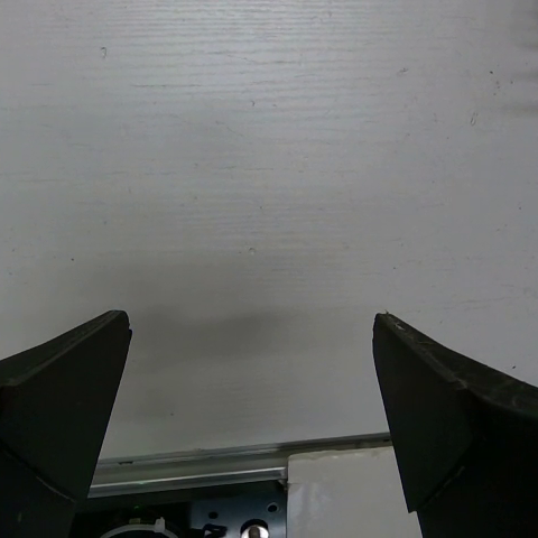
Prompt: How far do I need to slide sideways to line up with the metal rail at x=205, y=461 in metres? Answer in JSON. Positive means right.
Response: {"right_m": -0.033}

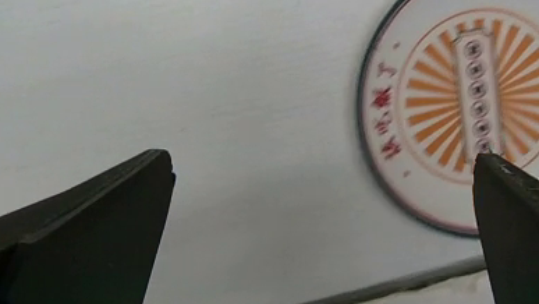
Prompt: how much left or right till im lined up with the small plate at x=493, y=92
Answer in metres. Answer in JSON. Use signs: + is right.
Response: {"right_m": 0.104}

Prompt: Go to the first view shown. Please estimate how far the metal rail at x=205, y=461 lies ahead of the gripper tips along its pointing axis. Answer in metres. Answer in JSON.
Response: {"answer_m": 0.006}

